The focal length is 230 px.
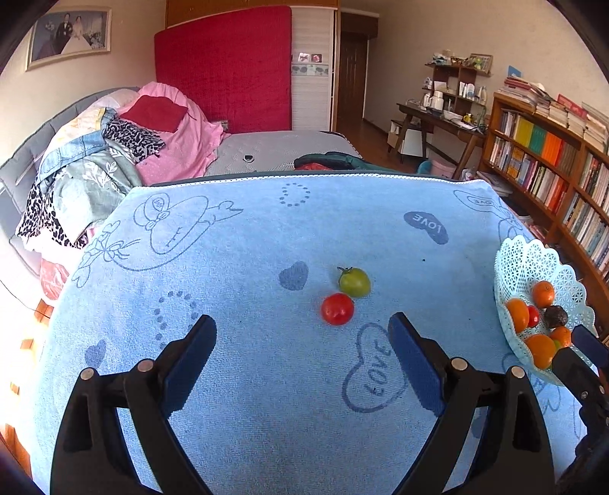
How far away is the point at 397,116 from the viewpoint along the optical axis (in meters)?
3.00

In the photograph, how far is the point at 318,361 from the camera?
178 millimetres

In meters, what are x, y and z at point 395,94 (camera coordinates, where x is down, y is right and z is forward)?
(-2.499, 1.490, 2.906)

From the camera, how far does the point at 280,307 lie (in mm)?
213

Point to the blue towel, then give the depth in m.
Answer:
(247, 248), 0.265 m

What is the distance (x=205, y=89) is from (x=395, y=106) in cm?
279.9

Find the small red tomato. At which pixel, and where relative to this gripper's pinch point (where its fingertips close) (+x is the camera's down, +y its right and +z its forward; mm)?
(337, 308), offset (14, 30, 63)

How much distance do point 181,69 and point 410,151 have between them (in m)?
3.02

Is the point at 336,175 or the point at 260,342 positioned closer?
the point at 260,342

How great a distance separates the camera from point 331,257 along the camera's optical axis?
26.2 centimetres

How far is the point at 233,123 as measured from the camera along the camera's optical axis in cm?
248.4

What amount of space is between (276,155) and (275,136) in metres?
0.52

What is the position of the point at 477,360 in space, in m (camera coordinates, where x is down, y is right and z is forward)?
(0.108, 0.173, 0.165)

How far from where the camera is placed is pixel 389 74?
2949mm

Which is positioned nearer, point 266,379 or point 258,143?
point 266,379

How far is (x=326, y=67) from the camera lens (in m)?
2.41

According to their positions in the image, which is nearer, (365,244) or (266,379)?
(266,379)

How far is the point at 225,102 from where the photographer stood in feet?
7.59

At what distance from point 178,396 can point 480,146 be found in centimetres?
201.2
